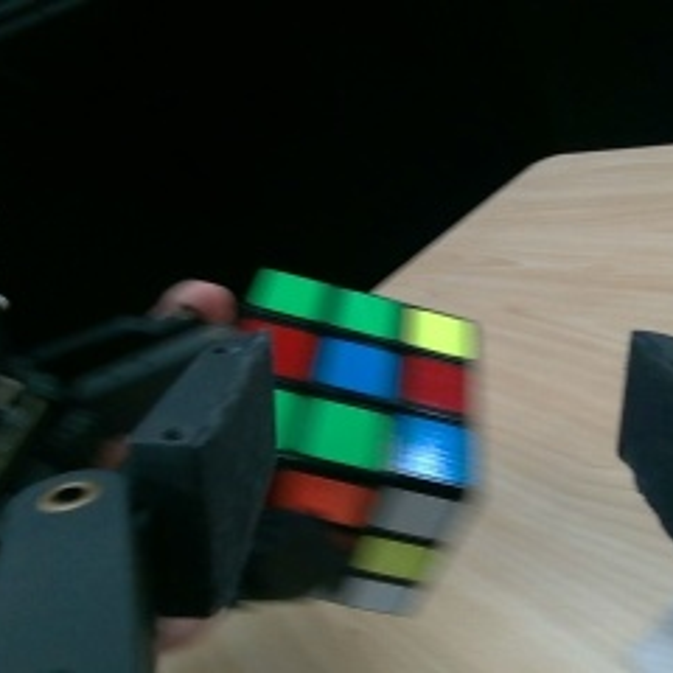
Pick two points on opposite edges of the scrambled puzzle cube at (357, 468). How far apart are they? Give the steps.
Physical span ≈ 7.4 cm
Endpoints: (354, 603), (361, 292)
Span in the image = √((361 - 354)² + (603 - 292)²) = 311 px
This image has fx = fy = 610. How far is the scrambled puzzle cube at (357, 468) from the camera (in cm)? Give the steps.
Depth = focal length × physical span / span in the image = 610 × 7.4 / 311 = 14.5 cm
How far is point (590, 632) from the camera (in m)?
0.224
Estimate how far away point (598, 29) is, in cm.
129.1
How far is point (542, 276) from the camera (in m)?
0.451
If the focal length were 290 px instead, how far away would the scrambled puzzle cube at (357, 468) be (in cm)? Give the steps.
Depth = focal length × physical span / span in the image = 290 × 7.4 / 311 = 6.9 cm
